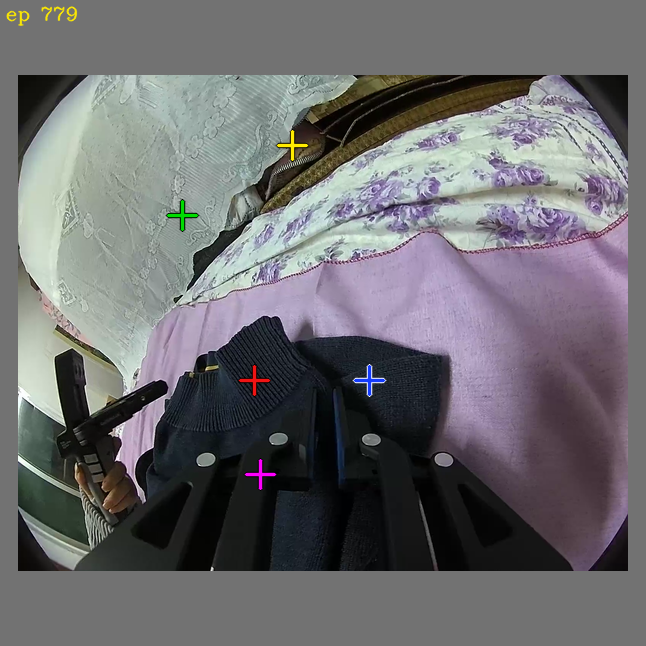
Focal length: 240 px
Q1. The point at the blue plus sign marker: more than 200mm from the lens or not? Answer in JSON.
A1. {"value": false}

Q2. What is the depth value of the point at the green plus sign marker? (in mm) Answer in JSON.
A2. {"value_mm": 432}

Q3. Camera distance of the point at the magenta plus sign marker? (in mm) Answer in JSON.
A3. {"value_mm": 59}

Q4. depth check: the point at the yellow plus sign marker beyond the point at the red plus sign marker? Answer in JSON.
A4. {"value": true}

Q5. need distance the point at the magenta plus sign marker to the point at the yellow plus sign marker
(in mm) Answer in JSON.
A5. {"value_mm": 453}

